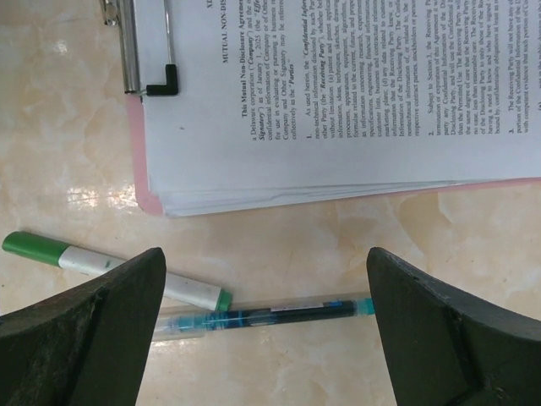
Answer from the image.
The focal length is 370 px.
If the gripper were to line up with the paper seen at [346, 92], would it shift left or right?
[A] right
[B] left
A
Which way, and how far, should the hand shift sideways to be centered on the green-capped white marker?
[A] left 12.3 cm
[B] right 12.3 cm
A
How far ahead, along the approach direction, is the paper seen at [346, 92] from the gripper fingers?
[A] 9.8 cm
[B] 4.6 cm
A
What forward advance puts the fingertips level with the green-capped white marker?
[A] 5.3 cm
[B] 2.6 cm
B
